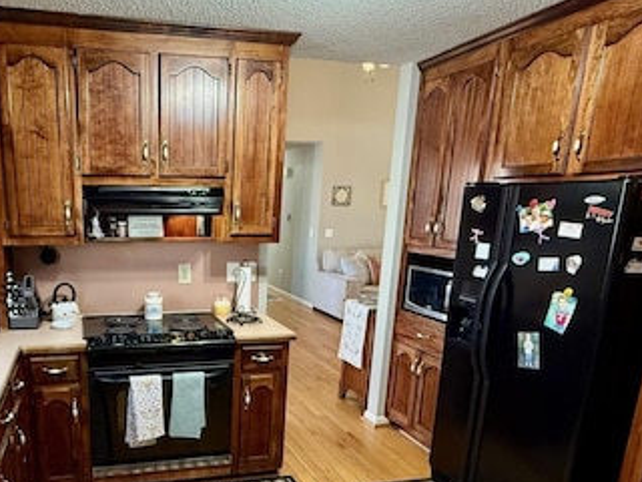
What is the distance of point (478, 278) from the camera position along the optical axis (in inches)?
111

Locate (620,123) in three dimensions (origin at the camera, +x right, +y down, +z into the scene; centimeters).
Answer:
(113, -42, 255)

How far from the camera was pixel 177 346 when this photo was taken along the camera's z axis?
247 centimetres

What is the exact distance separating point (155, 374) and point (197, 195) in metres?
1.01

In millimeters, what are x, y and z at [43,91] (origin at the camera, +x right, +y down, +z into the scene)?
(-1376, -740, 2481)

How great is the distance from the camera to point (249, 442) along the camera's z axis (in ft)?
9.01

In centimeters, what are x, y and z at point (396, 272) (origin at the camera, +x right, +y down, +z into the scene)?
(45, 24, 370)

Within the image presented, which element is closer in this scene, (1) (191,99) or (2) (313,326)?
(1) (191,99)

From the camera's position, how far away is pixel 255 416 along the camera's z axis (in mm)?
2744

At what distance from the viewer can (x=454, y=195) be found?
3.33 metres

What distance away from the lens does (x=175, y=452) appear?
2557 mm

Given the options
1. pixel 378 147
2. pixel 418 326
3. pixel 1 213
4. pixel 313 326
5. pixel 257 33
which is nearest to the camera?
pixel 1 213

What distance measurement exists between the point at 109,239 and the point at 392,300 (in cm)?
193

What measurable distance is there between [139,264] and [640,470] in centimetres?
256

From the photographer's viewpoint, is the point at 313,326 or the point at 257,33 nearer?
the point at 257,33

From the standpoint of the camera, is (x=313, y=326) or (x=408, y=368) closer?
(x=408, y=368)

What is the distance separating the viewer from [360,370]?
4079 mm

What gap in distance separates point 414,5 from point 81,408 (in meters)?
2.41

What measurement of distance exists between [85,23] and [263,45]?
91cm

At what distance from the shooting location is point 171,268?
10.2 ft

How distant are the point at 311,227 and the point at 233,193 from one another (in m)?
4.75

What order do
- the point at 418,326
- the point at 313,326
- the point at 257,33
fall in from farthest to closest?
the point at 313,326, the point at 418,326, the point at 257,33

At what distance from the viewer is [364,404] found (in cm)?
397
